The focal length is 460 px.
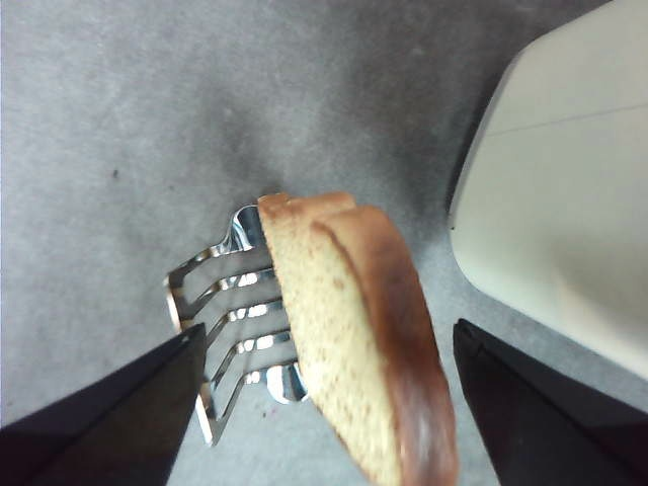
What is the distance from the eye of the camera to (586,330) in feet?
0.520

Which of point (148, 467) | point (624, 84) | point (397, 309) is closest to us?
point (148, 467)

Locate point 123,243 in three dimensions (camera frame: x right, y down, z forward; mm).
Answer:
(-112, 0, 249)

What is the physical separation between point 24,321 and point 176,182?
109mm

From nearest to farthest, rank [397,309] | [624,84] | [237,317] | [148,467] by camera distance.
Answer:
[148,467] → [397,309] → [624,84] → [237,317]

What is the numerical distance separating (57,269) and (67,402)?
0.606 ft

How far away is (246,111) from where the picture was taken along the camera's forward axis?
0.821 ft

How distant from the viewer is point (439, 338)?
0.925 feet

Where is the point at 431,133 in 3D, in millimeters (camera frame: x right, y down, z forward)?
(58, -64, 266)

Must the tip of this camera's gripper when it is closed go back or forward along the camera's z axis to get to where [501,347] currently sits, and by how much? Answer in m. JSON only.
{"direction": "back", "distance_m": 0.023}

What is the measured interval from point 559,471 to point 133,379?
0.277 ft

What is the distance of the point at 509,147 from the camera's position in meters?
0.209

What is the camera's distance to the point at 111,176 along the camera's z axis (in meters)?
0.244

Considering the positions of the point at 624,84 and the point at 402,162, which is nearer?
the point at 624,84

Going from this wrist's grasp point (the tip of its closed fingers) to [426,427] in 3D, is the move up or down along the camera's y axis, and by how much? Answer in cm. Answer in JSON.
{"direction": "down", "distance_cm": 2.2}

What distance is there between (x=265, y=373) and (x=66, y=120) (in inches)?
6.76

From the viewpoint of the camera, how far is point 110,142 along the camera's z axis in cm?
24.2

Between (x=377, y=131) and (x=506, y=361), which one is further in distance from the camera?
(x=377, y=131)

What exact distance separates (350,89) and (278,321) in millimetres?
138

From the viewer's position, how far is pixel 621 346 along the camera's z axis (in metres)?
0.142

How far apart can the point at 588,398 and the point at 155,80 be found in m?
0.239

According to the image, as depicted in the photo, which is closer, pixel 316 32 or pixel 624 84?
pixel 624 84

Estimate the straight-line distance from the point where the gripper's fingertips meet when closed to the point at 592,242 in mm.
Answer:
85

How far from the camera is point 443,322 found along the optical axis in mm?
281

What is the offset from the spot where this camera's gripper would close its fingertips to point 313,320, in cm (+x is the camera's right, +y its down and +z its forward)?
(-0.8, 0.5, 5.9)

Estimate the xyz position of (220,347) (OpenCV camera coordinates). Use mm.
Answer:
(-63, 59, 262)

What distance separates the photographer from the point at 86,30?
235 millimetres
